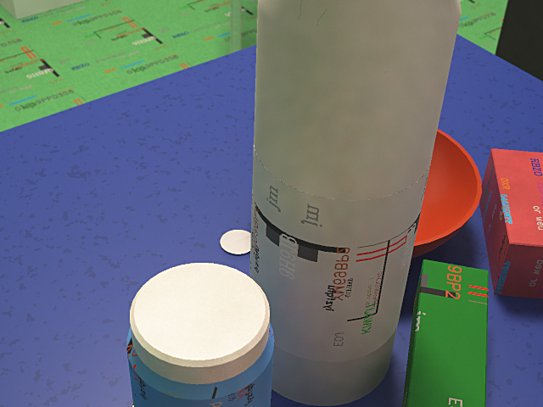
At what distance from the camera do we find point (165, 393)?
1.124 ft

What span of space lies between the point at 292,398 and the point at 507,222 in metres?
0.181

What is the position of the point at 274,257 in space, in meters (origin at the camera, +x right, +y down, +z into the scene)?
(0.002, 0.027, 0.417)

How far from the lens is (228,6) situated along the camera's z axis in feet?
9.338

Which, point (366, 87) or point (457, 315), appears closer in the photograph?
point (366, 87)

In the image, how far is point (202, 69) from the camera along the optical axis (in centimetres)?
75.2

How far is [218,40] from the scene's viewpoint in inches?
104.90

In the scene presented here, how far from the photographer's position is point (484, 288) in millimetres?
498

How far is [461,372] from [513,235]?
4.52 inches

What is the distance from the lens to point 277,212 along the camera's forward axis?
1.304ft

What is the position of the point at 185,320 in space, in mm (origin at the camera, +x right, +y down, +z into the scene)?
(-36, 49, 347)

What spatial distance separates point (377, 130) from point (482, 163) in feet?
1.088

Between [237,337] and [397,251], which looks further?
[397,251]

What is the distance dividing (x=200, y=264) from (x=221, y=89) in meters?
0.378

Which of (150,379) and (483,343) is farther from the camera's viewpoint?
(483,343)

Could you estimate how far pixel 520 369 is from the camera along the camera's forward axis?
1.645ft

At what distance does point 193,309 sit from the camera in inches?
13.86
